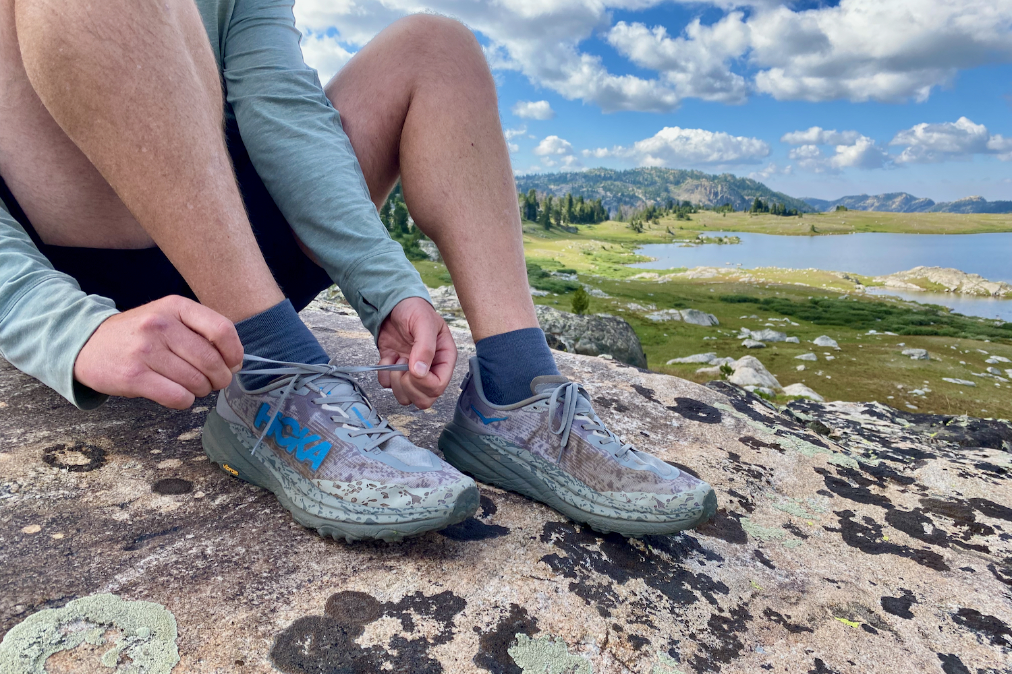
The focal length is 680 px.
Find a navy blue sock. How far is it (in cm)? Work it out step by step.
Pixel: (277, 340)
Opposite edges: (243, 346), (312, 335)
Size in the image = sqrt((312 - 243)^2 + (346 - 335)^2) = 70 px
Actual size ≈ 6.5 cm
Depth = focal length * actual size / size in the image = 680 * 6.5 / 70 = 63.1 cm
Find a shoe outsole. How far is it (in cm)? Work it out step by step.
Pixel: (538, 490)
Opposite edges: (439, 447), (694, 526)
Size in the image = sqrt((694 - 439)^2 + (526 - 447)^2) = 267 px
Actual size ≈ 28.2 cm
Depth = focal length * actual size / size in the image = 680 * 28.2 / 267 = 71.8 cm
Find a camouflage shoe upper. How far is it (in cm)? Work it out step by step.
Pixel: (575, 443)
Opposite edges: (461, 386), (702, 493)
Size in the image = sqrt((702 - 461)^2 + (493 - 386)^2) = 264 px
Actual size ≈ 27.1 cm
Depth = focal length * actual size / size in the image = 680 * 27.1 / 264 = 69.8 cm
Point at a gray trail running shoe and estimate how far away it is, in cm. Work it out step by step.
Pixel: (571, 461)
Opposite edges: (455, 410), (706, 517)
Size in the image = sqrt((706 - 455)^2 + (517 - 410)^2) = 273 px
Actual size ≈ 27.9 cm
Depth = focal length * actual size / size in the image = 680 * 27.9 / 273 = 69.5 cm
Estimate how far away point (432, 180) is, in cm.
76.5
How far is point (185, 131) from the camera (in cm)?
57.0
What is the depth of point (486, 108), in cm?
77.8
